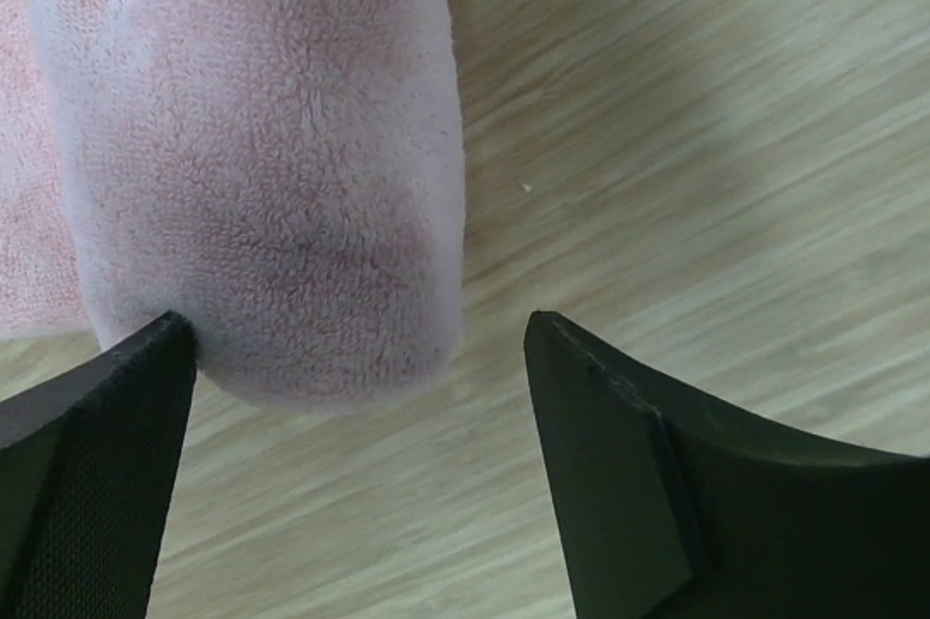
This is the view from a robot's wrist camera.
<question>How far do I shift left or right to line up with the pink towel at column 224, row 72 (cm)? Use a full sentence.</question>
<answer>Measured sideways from the fingers, the position of the pink towel at column 224, row 72 is 2.5 cm left.</answer>
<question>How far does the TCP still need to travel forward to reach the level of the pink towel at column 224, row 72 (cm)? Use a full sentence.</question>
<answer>The fingertips would draw even with the pink towel at column 224, row 72 after a forward move of 1.8 cm.</answer>
